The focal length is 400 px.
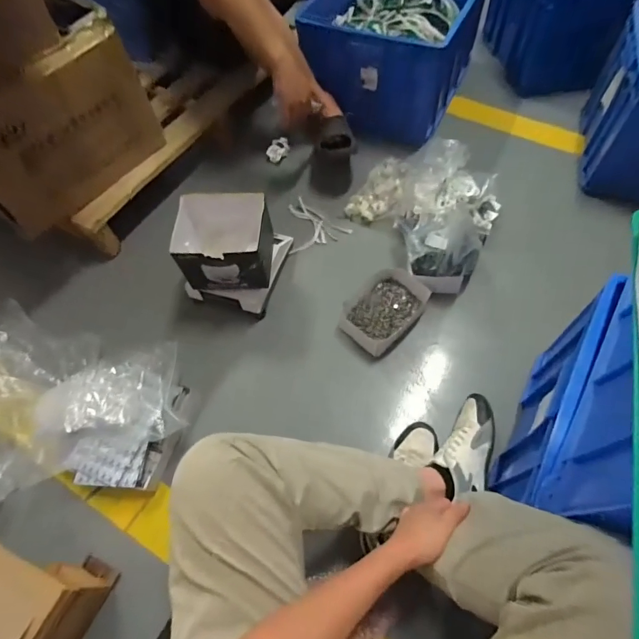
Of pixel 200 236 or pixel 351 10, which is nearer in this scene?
pixel 200 236

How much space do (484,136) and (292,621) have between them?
1.239 metres

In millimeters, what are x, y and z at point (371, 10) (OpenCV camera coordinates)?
(161, -939, 1234)

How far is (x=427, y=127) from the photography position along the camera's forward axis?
1130mm

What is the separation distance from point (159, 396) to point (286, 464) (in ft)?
1.187

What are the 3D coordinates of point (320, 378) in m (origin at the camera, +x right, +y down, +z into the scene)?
(0.004, 0.131, 0.889)

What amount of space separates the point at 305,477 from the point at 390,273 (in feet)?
1.812

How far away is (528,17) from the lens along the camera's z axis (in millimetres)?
1160

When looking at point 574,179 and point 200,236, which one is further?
point 574,179

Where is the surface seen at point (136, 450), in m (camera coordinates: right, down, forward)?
(-0.337, 0.245, 0.772)

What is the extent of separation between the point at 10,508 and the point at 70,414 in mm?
286

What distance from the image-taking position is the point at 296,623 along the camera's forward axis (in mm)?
397

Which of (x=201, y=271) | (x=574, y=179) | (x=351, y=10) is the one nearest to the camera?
(x=201, y=271)

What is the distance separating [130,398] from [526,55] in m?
1.439

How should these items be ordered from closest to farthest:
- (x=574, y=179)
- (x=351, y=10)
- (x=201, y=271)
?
1. (x=201, y=271)
2. (x=574, y=179)
3. (x=351, y=10)

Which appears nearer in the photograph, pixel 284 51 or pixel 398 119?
pixel 284 51

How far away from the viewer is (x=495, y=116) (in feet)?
4.037

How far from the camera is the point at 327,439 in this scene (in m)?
0.858

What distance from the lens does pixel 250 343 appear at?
3.003 feet

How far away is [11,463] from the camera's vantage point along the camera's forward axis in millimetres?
789

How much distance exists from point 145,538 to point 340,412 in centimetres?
42.7

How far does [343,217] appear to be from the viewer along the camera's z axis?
107.1 centimetres

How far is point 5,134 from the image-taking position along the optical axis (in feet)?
2.661
